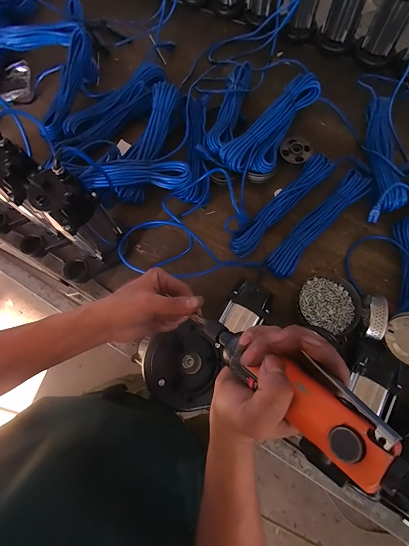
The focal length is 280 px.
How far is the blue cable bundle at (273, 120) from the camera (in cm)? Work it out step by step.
Edges: (228, 169), (320, 83)
Actual size ≈ 32.7 cm
Apparent size = √((320 - 228)² + (169 - 83)²) = 126 px
Distance = focal length × actual size / apparent size = 280 × 32.7 / 126 = 72.7 cm
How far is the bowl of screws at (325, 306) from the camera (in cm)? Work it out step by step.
Edges: (297, 306), (362, 306)
Actual size ≈ 14.7 cm
Apparent size = 362 - 297 = 65 px
Distance = focal length × actual size / apparent size = 280 × 14.7 / 65 = 63.3 cm
